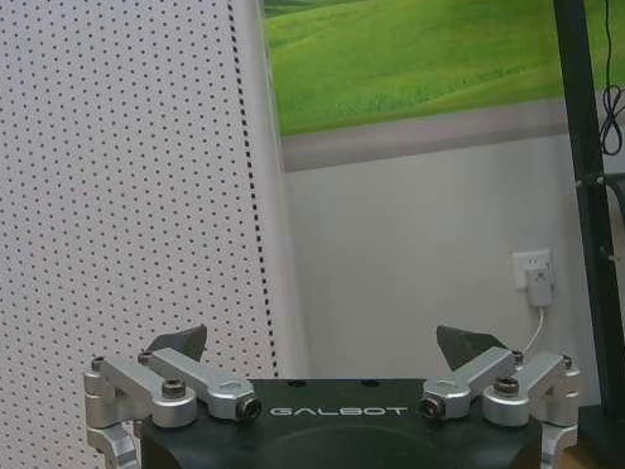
how far is it the spot at (427, 319) to the spot at (533, 39)
Measure in centimeters. A rough figure will do. Tell me briefly.
Roughly 68cm.
how far away is the spot at (427, 319) from the camera in this shot
Measure in centimeters. A rough figure will do. Tell me briefly.
117cm, roughly.
Please give distance of the spot at (572, 205) from the spot at (434, 20). Measure in centimeters. A rough figure will do. Answer in a sentence.
The distance is about 52cm.
Quick one: the spot at (434, 20) or the spot at (29, 387), which is farther out from the camera? Answer in a sentence.
The spot at (434, 20) is the farther one.
